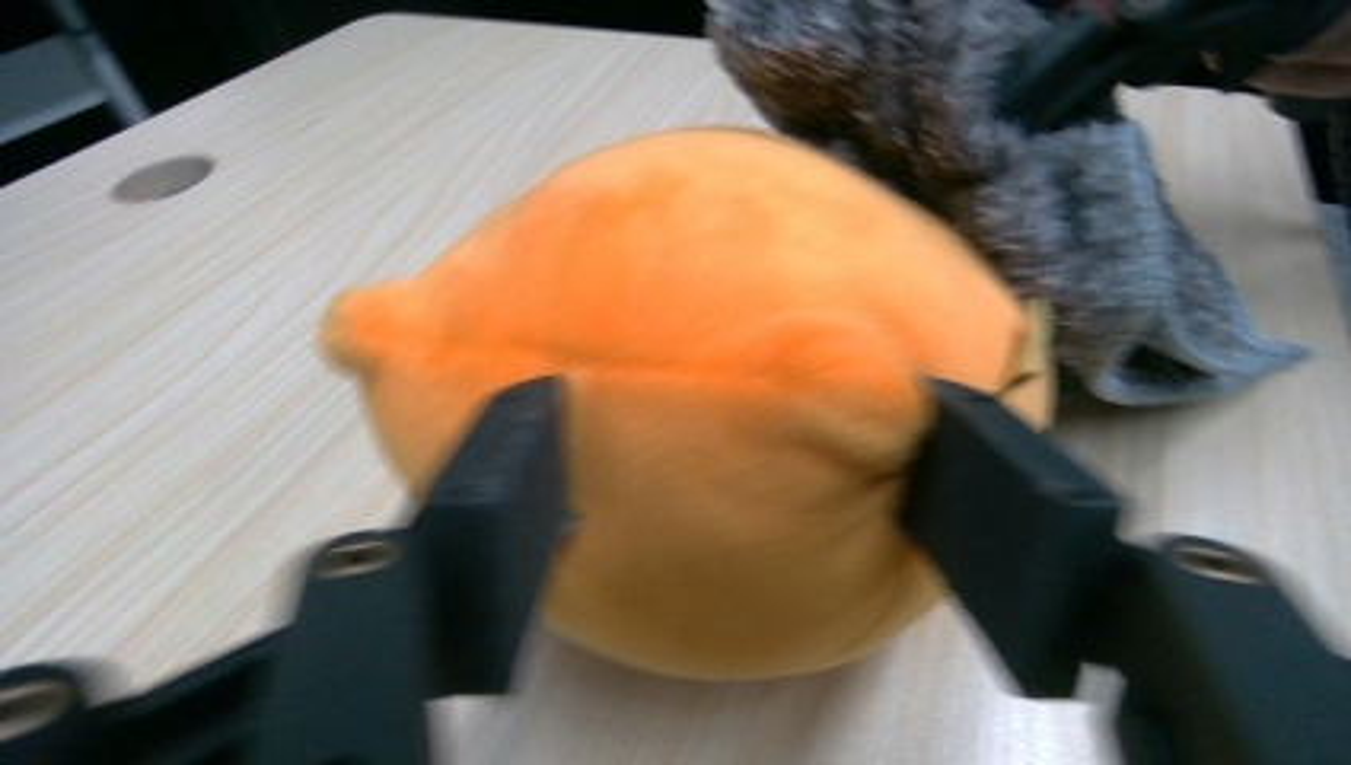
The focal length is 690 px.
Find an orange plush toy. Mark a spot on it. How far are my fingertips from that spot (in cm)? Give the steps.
Where the fingertips would meet: pixel (734, 428), depth ≈ 11.4 cm
Orange plush toy: pixel (744, 298), depth ≈ 9.0 cm
Forward = object depth - fingertip depth = 9.0 - 11.4 = -2.4 cm
Right of the fingertips ≈ -0.1 cm
Down from the fingertips ≈ -1.9 cm
Total distance = √(forward² + right² + down²) = √((-2.4)² + (-0.1)² + (-1.9)²) = 3.1 cm
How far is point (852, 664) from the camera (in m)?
0.160
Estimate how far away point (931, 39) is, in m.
0.136
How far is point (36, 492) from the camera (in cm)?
21.7
